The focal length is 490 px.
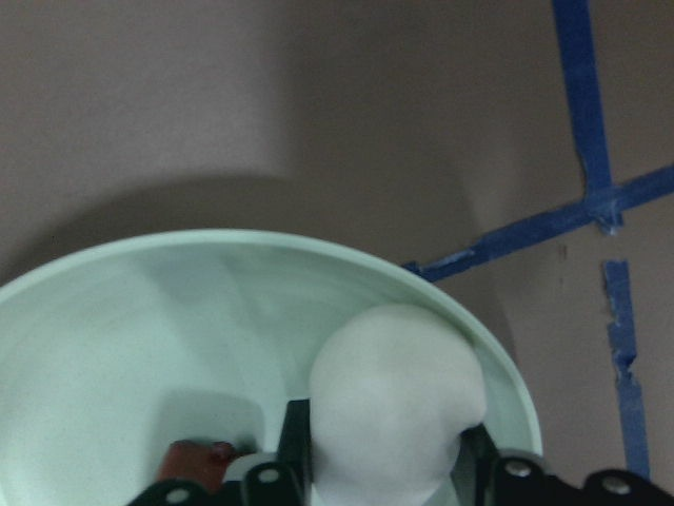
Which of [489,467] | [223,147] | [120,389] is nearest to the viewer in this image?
[489,467]

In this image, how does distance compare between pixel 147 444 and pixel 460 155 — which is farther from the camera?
pixel 147 444

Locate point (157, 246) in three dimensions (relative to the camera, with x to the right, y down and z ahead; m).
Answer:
(-0.053, -0.002, 0.139)

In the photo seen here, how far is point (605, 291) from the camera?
17.8cm

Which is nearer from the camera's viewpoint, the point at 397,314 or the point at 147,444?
the point at 397,314

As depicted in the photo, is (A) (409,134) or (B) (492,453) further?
(A) (409,134)

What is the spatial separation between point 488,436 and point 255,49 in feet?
0.40

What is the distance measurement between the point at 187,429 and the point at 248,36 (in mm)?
132

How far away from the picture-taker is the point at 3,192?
14.3 cm

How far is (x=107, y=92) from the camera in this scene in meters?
0.14

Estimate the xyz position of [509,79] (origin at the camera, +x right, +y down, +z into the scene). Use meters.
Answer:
(0.048, -0.051, 0.144)

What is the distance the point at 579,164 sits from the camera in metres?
0.16

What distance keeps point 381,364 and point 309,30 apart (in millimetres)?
93

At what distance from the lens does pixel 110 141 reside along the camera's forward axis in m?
0.14

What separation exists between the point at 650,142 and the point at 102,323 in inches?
7.18

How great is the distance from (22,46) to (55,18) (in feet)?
0.04

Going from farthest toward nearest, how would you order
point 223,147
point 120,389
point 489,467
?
point 120,389
point 223,147
point 489,467

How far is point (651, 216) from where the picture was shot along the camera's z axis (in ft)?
0.55

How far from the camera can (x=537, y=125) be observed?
5.93 inches

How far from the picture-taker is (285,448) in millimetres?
124

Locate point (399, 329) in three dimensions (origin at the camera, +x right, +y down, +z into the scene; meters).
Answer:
(0.016, 0.022, 0.142)

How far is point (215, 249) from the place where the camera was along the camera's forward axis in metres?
0.14
